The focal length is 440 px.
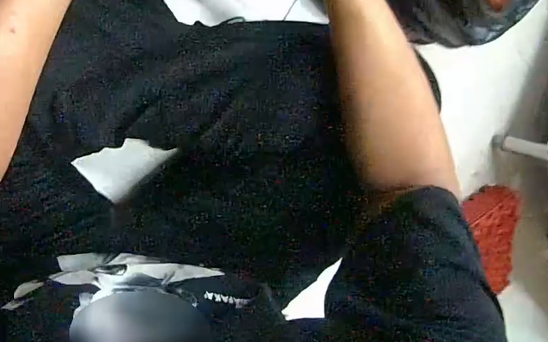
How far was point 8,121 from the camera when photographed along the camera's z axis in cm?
28.8

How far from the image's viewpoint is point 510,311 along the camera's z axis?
1001 mm

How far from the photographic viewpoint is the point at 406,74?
0.414m

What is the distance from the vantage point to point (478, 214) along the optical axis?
879 mm

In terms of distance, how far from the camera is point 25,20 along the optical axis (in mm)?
248

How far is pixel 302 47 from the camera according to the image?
0.488m

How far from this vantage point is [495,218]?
0.891m

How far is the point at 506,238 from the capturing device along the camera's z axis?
0.927 meters

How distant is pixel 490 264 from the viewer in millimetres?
929
